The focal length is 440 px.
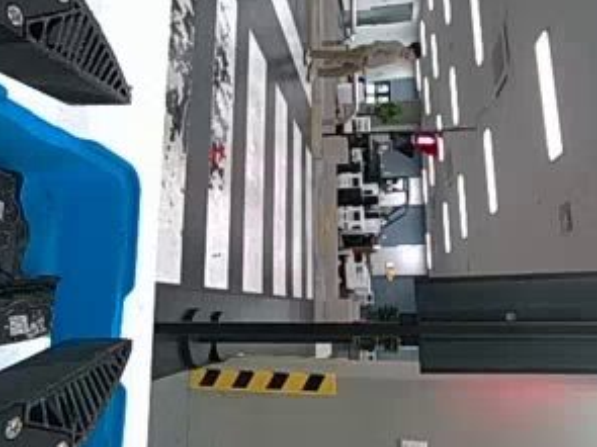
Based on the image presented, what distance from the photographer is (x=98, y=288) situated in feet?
1.287

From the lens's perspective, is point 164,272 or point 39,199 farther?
point 164,272

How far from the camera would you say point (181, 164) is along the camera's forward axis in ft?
7.624

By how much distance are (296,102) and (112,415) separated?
18.023 ft

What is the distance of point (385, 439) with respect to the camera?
2.022 metres

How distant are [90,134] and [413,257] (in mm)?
7204

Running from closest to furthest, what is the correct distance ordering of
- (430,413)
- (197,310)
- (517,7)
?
(430,413), (197,310), (517,7)

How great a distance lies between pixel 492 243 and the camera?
5222 mm

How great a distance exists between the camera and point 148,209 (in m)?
0.587

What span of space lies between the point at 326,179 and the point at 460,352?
552.0 centimetres

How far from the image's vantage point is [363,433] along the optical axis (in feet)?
6.740

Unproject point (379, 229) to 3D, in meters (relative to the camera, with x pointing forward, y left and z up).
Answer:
(7.424, -1.349, -0.100)

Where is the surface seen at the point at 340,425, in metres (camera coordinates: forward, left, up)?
(2.086, -0.199, -0.958)

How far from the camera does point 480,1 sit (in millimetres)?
5643

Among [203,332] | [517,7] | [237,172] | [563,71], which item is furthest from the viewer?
[517,7]

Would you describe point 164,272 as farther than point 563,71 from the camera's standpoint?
No

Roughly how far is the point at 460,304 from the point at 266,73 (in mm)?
3312

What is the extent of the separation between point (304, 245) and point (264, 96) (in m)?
2.271

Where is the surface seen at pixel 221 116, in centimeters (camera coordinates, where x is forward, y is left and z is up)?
(296.0, 52.4, 72.9)

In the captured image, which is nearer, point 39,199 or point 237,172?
point 39,199

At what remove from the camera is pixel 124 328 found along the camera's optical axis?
51.9 centimetres

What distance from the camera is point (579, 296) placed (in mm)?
1482

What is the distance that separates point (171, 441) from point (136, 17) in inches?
78.84
